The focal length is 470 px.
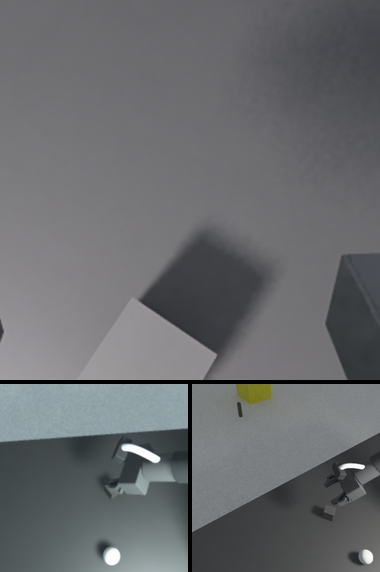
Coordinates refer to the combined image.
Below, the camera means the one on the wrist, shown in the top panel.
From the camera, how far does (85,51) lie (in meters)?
0.245

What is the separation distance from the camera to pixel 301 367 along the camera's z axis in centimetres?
20.5

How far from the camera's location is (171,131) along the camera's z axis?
0.235 m

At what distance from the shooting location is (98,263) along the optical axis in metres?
0.211

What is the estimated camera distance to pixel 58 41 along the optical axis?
246 millimetres

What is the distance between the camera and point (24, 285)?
205 mm

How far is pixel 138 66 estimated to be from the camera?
245mm

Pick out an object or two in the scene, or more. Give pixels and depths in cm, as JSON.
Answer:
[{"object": "block", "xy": [144, 372], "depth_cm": 16.4}]

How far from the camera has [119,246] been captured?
0.214 m

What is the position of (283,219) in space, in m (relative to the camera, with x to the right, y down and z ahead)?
(0.044, 0.014, 0.226)
